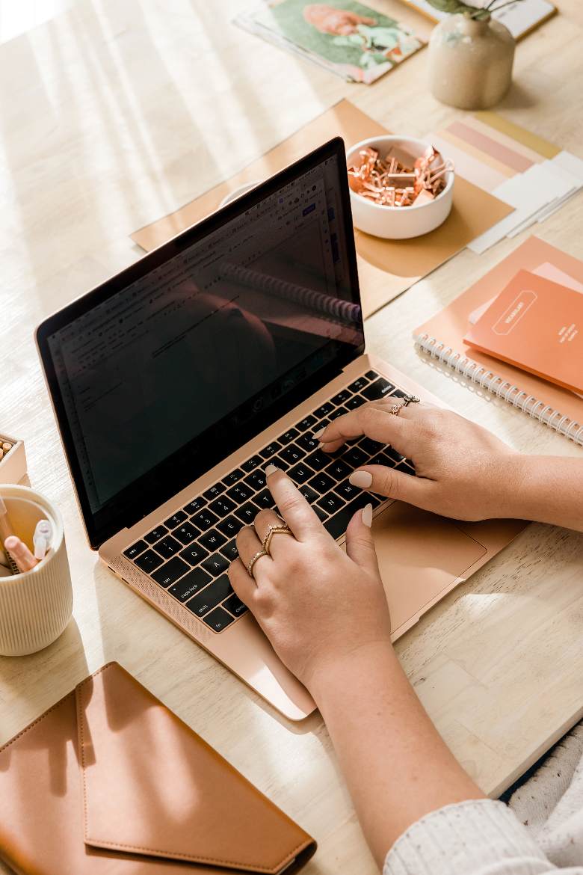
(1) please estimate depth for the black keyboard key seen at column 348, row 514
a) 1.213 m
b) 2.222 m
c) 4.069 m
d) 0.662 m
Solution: a
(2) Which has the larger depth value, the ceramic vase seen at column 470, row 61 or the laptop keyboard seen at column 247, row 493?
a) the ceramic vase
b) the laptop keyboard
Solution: a
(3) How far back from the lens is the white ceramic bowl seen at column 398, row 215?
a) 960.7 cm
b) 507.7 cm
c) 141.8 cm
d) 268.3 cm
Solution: c
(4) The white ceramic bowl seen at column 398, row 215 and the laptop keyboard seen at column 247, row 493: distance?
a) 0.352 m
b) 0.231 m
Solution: a
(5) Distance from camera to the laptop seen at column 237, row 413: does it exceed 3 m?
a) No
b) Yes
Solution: a
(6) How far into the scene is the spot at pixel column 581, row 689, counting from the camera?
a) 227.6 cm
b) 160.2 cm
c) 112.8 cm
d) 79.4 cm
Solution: c
